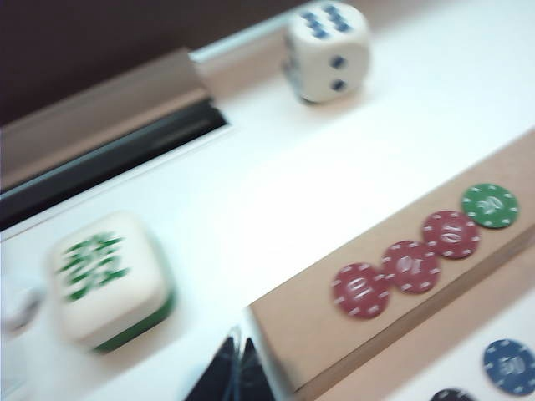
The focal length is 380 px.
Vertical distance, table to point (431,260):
7 cm
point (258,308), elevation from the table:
7 cm
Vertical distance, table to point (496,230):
7 cm
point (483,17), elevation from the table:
0 cm
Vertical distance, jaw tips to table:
23 cm
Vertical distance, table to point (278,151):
0 cm
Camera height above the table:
32 cm
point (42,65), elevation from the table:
8 cm
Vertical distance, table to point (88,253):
6 cm
